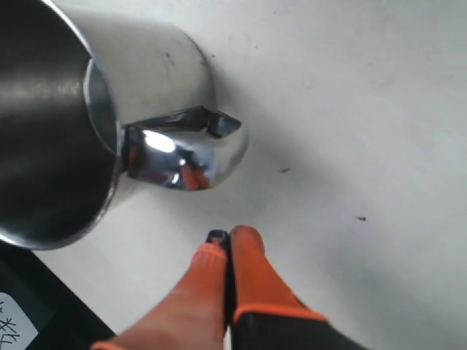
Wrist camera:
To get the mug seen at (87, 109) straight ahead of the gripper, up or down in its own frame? Shift up.
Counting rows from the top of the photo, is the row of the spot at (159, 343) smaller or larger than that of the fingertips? The row number is larger for the spot at (159, 343).
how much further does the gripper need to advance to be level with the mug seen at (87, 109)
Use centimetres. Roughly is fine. 9 centimetres in the pointing direction.
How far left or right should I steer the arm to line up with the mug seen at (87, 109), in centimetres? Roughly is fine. Estimate: 7 centimetres to the left.
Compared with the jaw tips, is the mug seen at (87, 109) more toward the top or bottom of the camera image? The mug seen at (87, 109) is closer to the top edge than the jaw tips.
